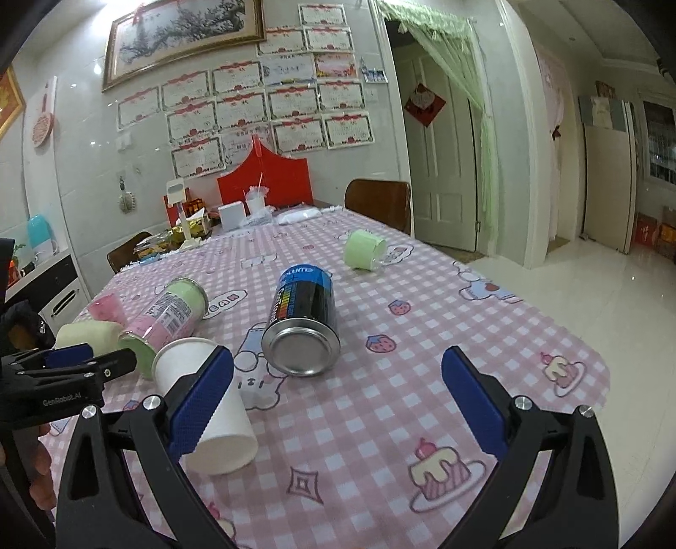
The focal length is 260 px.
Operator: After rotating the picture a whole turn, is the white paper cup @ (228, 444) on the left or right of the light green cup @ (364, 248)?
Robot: left
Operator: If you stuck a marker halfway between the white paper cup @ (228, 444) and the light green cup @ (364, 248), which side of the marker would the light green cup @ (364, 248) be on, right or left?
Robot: right
